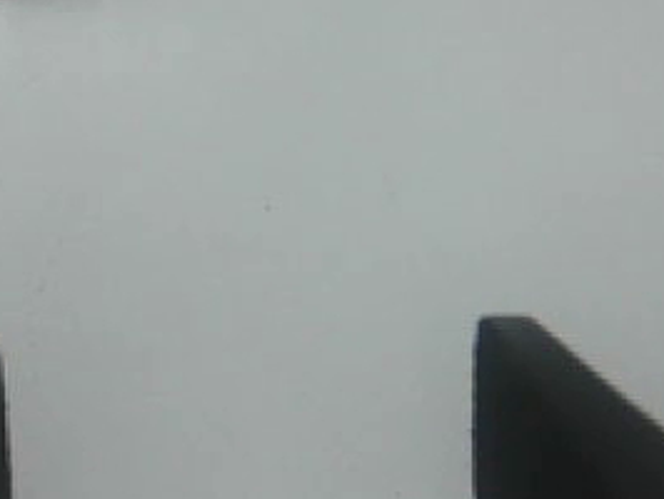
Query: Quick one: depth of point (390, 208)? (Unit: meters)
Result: 0.459m
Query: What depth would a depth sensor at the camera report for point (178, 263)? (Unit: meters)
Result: 0.440m
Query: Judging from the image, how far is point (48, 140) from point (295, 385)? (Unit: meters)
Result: 0.142m
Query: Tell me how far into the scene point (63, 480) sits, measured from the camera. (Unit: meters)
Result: 0.390m
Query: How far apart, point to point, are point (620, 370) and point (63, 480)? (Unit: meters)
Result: 0.180m
